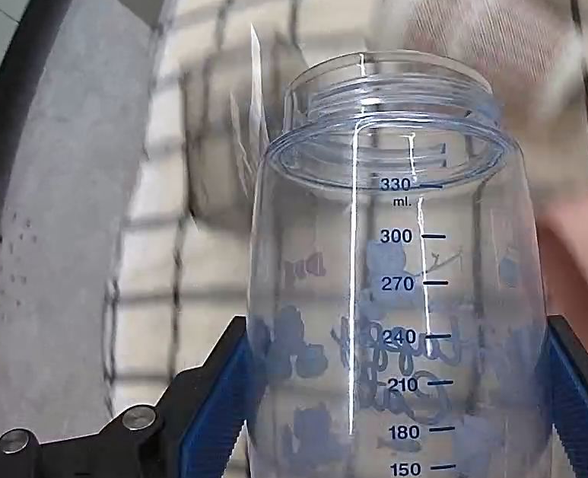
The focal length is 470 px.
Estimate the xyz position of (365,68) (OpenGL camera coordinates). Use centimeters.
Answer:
(1.4, 3.6, -9.4)

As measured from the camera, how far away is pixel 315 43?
10.77 inches

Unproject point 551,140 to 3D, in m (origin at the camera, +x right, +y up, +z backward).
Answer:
(0.127, 0.049, -0.204)

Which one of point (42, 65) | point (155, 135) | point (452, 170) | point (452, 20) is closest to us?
point (452, 170)

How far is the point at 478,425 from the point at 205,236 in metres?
0.226

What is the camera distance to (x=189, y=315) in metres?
0.279

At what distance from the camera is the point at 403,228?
8.4cm

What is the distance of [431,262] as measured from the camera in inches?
3.23

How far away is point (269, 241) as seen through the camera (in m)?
0.100

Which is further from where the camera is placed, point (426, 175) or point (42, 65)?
point (42, 65)

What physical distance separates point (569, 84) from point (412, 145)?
12.9 centimetres

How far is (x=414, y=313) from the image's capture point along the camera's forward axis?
82mm

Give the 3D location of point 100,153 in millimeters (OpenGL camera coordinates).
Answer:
(-496, 201, -1097)

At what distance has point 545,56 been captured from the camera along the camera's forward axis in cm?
16.5

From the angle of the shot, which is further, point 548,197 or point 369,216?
point 548,197

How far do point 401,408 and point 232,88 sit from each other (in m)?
0.256

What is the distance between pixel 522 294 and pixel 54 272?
1228 mm

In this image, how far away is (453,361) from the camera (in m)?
0.080

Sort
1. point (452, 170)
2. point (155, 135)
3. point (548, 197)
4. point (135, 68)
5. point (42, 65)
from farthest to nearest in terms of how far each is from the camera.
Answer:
point (42, 65) > point (135, 68) > point (155, 135) > point (548, 197) > point (452, 170)

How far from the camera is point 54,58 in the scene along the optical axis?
52.20 inches

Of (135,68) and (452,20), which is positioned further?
(135,68)

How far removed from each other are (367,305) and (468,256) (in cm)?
2.1

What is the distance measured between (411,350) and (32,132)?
59.82 inches
